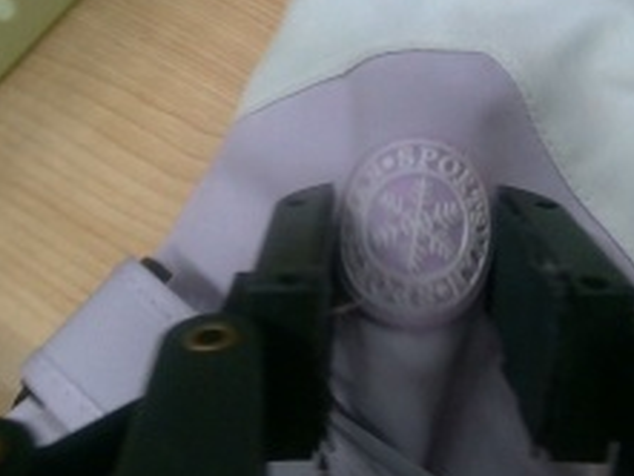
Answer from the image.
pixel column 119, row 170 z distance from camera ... 21.2 centimetres
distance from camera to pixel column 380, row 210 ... 9.3 centimetres
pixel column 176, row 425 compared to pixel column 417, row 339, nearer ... Pixel column 176, row 425
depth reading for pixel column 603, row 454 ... 7.5 centimetres
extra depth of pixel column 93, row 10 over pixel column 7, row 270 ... 4.4 centimetres
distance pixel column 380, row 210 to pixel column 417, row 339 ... 2.0 centimetres
